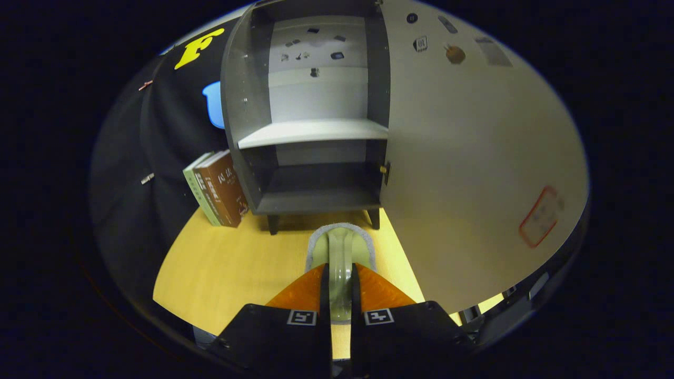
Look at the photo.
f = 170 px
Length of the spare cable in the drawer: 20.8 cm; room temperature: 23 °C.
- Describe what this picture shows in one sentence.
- A wide-angle view from a gripper with black and orange fingers shows an open grey cabinet on a yellow wood-look surface, with a couple of books standing to its left and a dark cloth behind.
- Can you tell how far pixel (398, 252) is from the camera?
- Pixel (398, 252) sits about 415 mm away.
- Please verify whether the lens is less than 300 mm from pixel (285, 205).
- no
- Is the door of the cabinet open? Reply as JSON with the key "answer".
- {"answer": "yes"}
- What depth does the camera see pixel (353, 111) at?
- Roughly 532 mm from the viewpoint.
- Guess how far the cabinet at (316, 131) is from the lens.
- About 336 mm.
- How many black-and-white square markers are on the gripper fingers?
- Two markers
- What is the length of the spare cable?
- 20.8 cm
